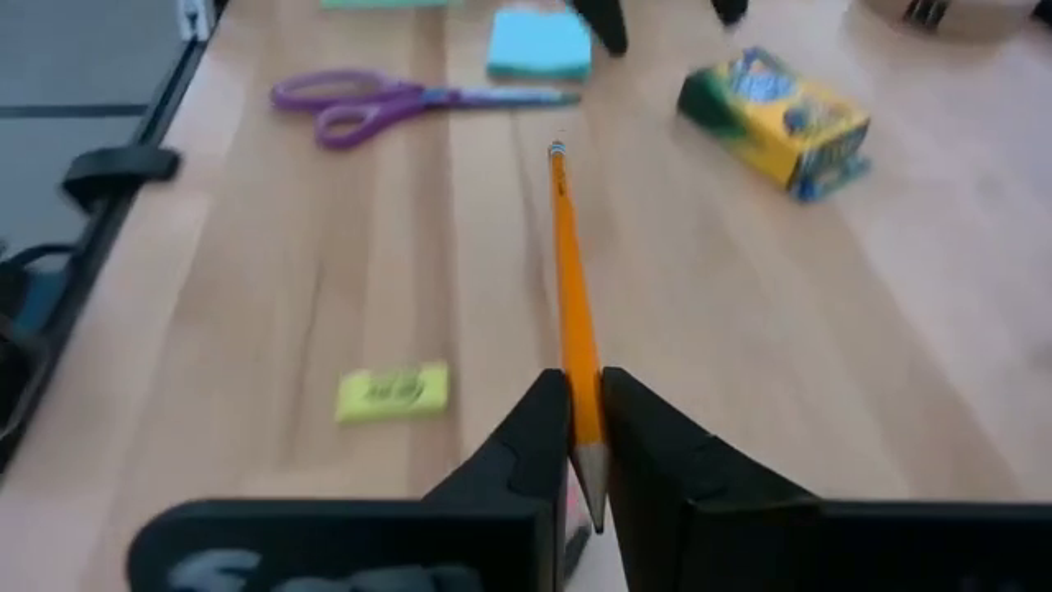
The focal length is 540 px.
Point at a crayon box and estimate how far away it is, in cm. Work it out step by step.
Location: (786, 124)
Edges: (709, 68), (859, 175)
Size in pixels = √((859 - 709)² + (175 - 68)²) = 184 px
Real size ≈ 12.0 cm
Distance = focal length × real size / size in pixels = 540 × 12.0 / 184 = 35.2 cm
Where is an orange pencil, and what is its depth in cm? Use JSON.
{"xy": [589, 454], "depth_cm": 8.9}
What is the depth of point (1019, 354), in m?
0.265
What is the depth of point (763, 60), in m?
0.368
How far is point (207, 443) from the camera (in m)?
0.222
